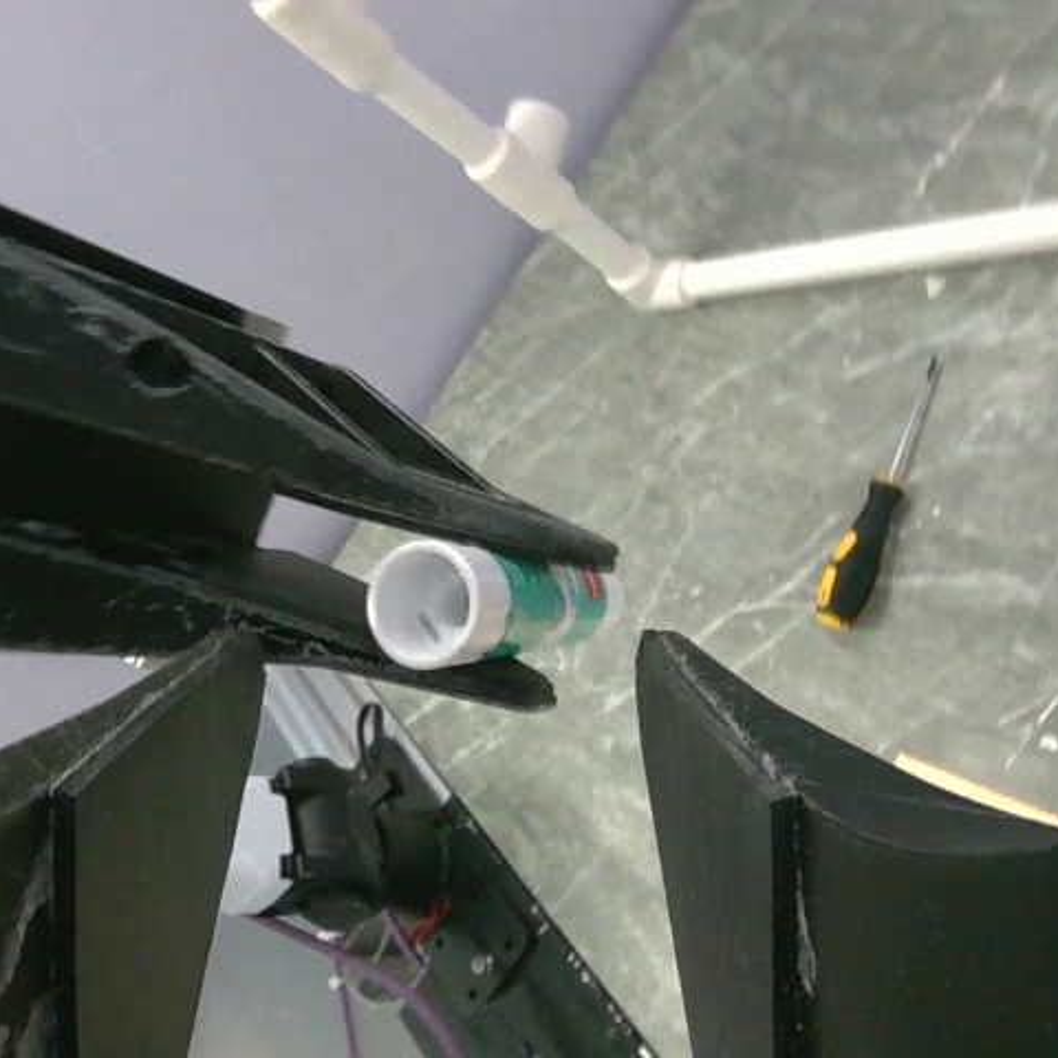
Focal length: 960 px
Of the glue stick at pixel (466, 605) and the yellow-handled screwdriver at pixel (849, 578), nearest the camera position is the glue stick.
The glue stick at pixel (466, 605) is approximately 0.016 m in width.
